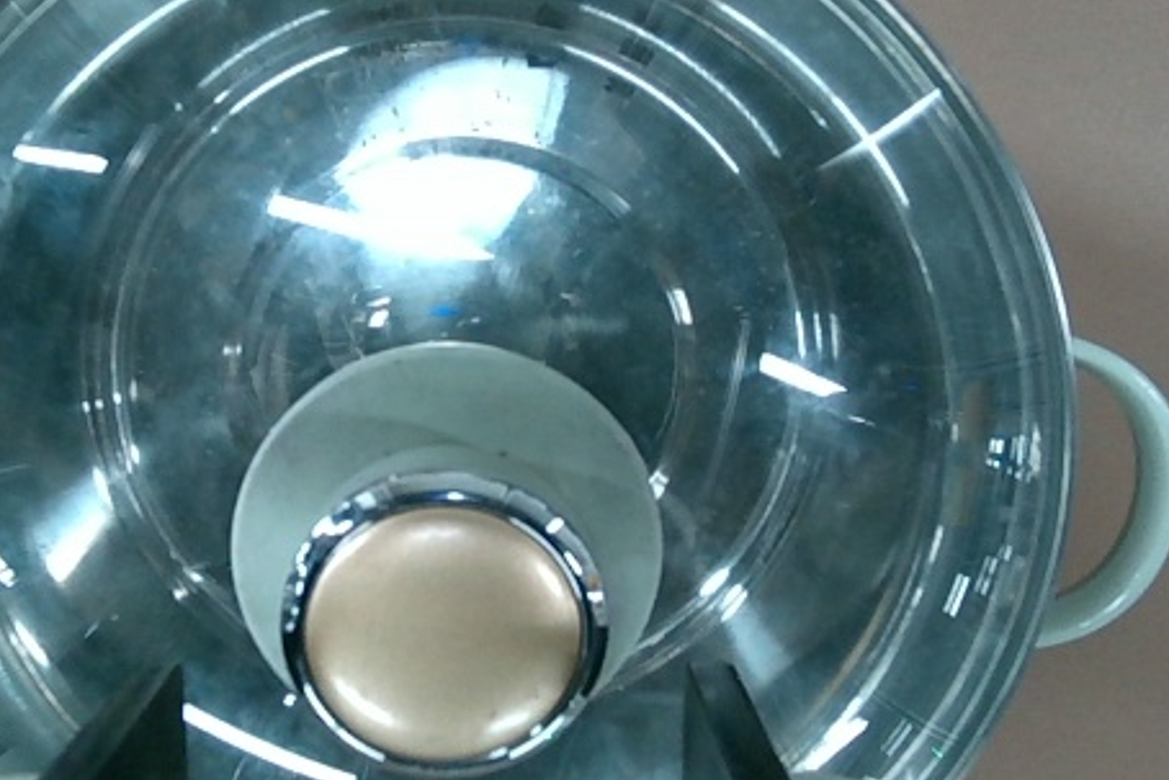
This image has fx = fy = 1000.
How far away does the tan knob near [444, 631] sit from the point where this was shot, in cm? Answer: Roughly 13.6 cm.
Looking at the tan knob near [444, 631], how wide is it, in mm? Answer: About 39 mm, judging by the image.
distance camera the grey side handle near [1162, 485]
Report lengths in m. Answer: 0.213 m.
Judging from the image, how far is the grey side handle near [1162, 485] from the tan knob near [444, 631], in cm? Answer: About 17.0 cm.
